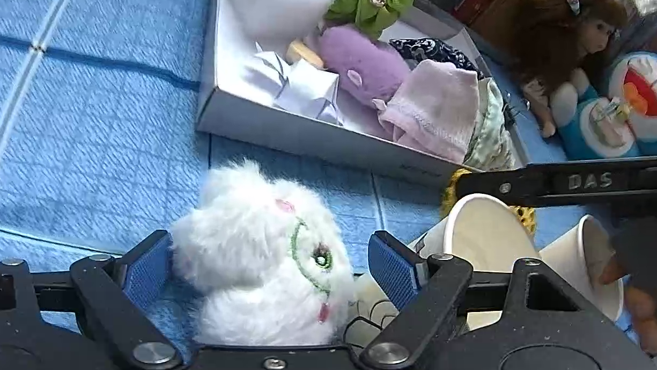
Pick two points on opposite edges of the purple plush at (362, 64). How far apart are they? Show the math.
Real span ≈ 6.7 cm
Opposite edges: (322, 34), (396, 90)
Apparent span = √((396 - 322)² + (90 - 34)²) = 93 px
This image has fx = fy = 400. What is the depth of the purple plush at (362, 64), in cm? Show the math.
Depth = focal length × real span / apparent span = 400 × 6.7 / 93 = 28.8 cm
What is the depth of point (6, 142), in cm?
15.9
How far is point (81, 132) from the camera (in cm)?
18.1
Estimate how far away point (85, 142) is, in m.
0.180
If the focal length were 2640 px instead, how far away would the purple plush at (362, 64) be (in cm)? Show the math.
Depth = focal length × real span / apparent span = 2640 × 6.7 / 93 = 190.2 cm
